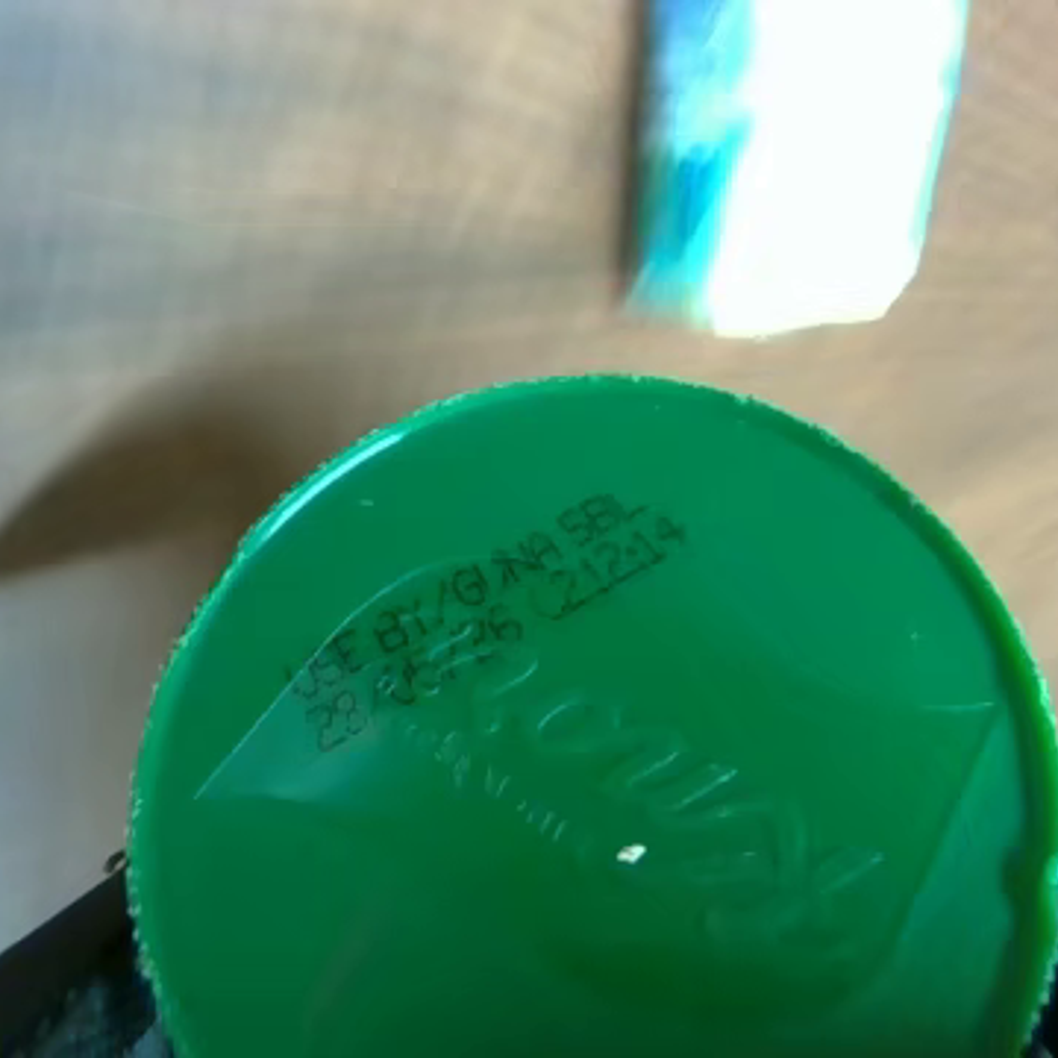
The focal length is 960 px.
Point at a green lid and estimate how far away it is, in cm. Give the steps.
Position in the image: (601, 768)
Edges: (151, 717), (1050, 717)
Apparent size = 1050 − 151 = 899 px
Actual size ≈ 6.4 cm
Depth = focal length × actual size ÷ apparent size = 960 × 6.4 ÷ 899 = 6.8 cm
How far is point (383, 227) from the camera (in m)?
0.131
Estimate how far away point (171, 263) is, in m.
0.113
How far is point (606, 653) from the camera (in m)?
0.069
